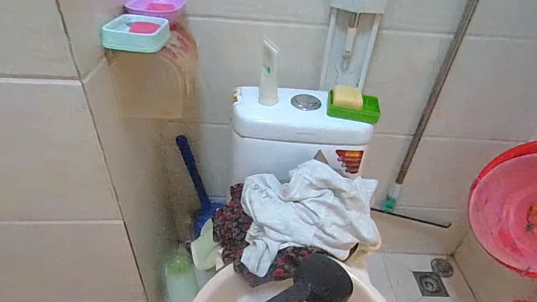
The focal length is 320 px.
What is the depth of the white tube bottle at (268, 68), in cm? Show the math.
Opposite edges: (269, 39), (268, 106)
Actual size: about 14.4 cm
Size in pixels = sqrt((269 - 268)^2 + (106 - 39)^2) = 67 px
Distance from the camera = focal length * actual size / size in pixels = 320 * 14.4 / 67 = 68.8 cm
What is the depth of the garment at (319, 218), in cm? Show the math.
Opposite edges: (245, 237), (381, 237)
Actual size: about 26.6 cm
Size in pixels = 381 - 245 = 136 px
Distance from the camera = focal length * actual size / size in pixels = 320 * 26.6 / 136 = 62.6 cm
